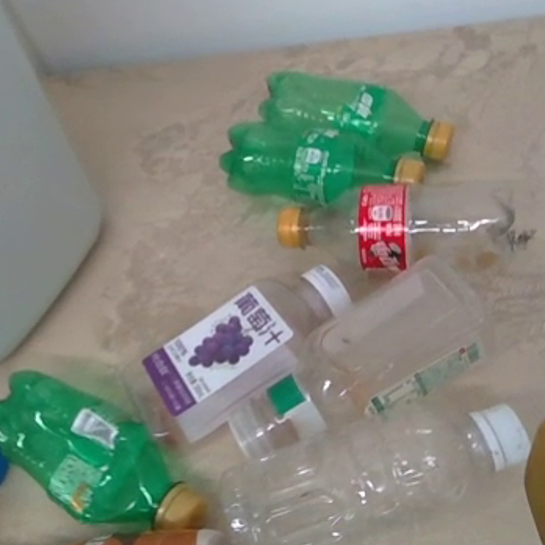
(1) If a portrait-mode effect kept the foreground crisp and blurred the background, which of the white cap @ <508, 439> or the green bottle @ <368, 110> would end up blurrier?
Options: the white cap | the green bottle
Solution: the green bottle
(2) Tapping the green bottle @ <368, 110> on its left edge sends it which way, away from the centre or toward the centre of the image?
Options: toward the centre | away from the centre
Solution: away from the centre
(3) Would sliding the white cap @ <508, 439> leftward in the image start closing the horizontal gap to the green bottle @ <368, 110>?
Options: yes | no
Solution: yes
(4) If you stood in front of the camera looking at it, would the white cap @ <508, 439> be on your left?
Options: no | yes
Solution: yes
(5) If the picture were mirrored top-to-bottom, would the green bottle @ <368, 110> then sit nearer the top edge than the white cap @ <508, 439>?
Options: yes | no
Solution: no
